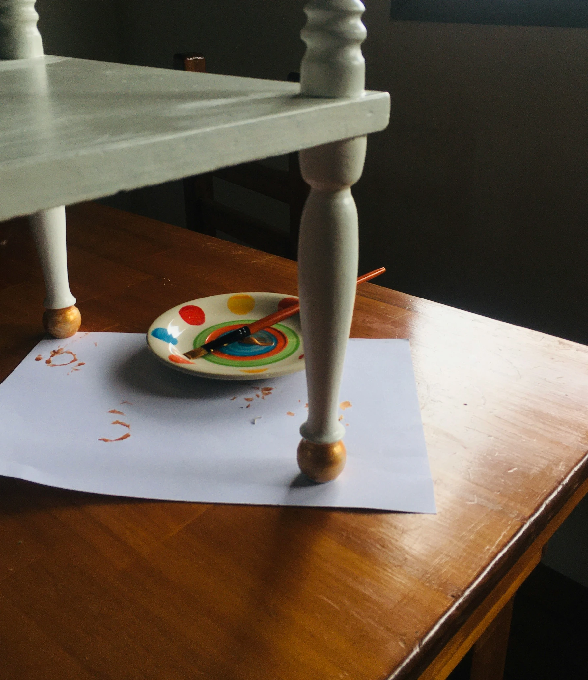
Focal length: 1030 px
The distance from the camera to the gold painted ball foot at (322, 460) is 73.5 cm.
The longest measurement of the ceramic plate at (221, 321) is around 13.6 cm.
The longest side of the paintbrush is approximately 18.7 cm.
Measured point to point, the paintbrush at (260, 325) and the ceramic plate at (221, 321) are 5.8 cm apart.
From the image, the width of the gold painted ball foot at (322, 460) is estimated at 3.4 cm.
